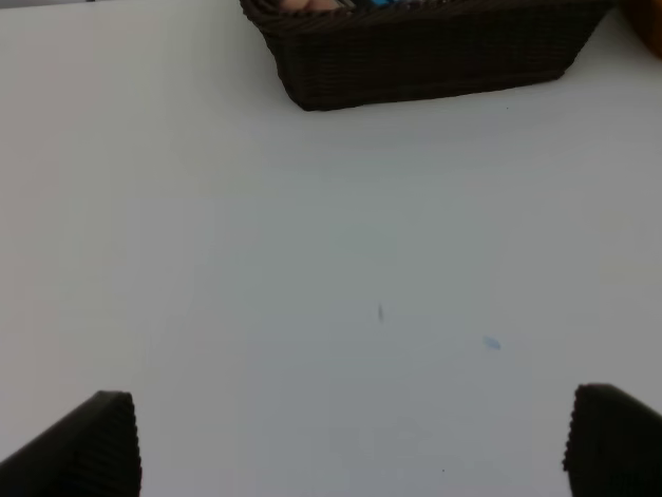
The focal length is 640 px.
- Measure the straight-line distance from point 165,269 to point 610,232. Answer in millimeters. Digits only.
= 289
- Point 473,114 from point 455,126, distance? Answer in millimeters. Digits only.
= 19
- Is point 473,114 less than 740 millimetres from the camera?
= Yes
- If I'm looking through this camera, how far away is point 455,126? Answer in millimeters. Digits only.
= 479
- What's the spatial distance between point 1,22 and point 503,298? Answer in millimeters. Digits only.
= 476
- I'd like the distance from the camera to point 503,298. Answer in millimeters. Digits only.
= 392
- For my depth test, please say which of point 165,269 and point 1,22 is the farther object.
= point 1,22
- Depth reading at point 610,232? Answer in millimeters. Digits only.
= 420
